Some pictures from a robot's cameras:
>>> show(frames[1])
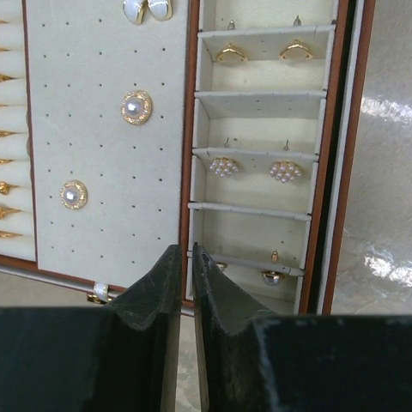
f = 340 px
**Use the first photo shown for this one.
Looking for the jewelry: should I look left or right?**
Left

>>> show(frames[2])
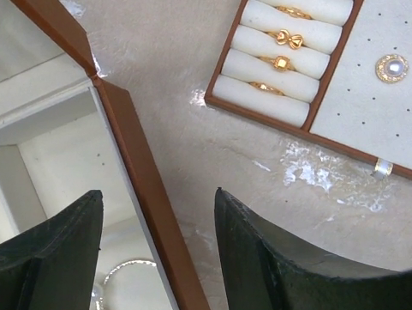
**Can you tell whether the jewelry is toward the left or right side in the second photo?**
Right

